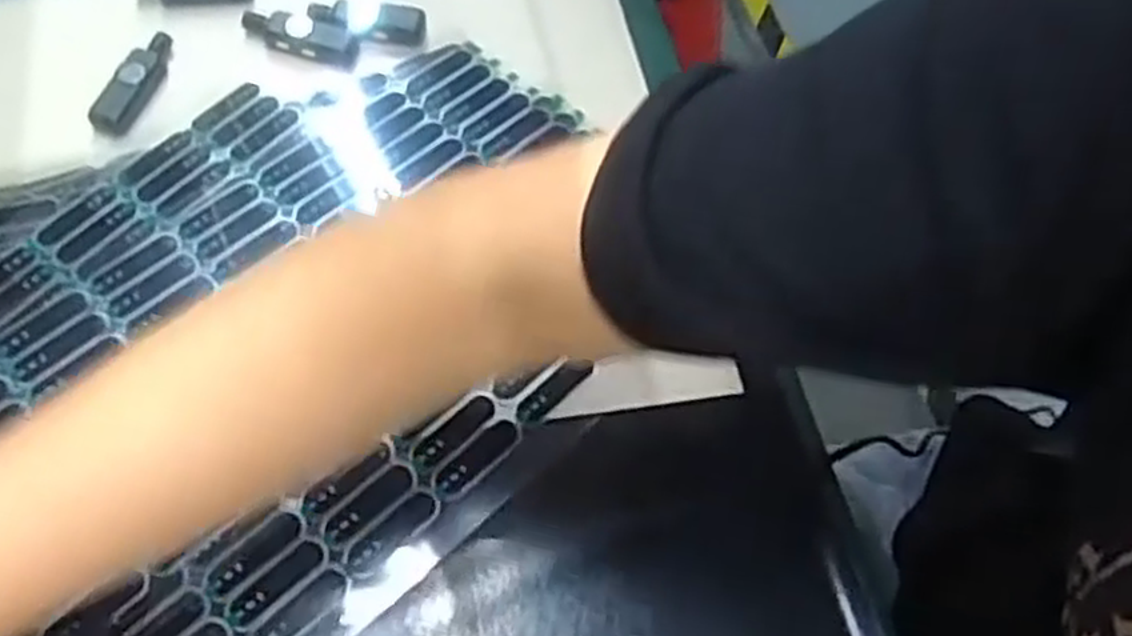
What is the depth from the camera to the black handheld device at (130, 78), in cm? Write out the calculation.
Edge pixels: (167, 33), (100, 133)
Physical span parallel to the image plane: about 5.7 cm
Span in the image = sqrt((167 - 100)^2 + (133 - 33)^2) = 120 px
Focal length: about 970 px
Distance = focal length * physical span / span in the image = 970 * 5.7 / 120 = 46.1 cm
